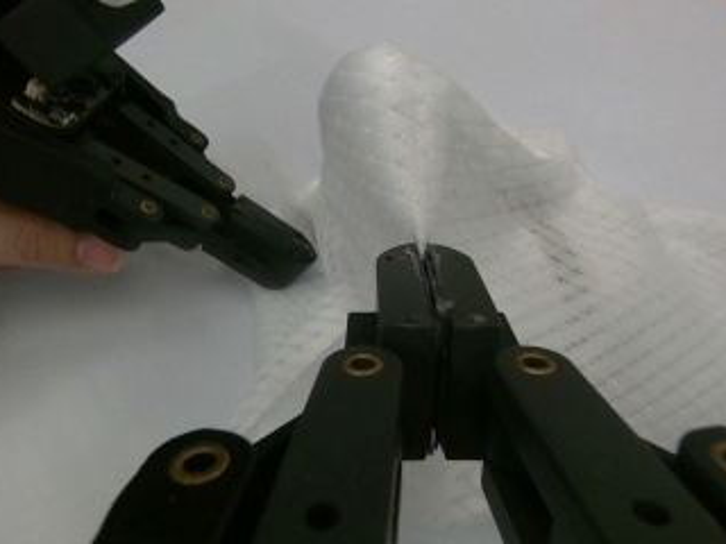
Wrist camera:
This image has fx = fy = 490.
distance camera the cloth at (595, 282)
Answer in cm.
It's roughly 19.3 centimeters from the lens.

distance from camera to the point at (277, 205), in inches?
Close to 9.8 inches.

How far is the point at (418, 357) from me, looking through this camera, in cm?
8.0 centimeters from the camera.

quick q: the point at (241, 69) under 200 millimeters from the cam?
no

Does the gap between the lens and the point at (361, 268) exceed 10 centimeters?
yes

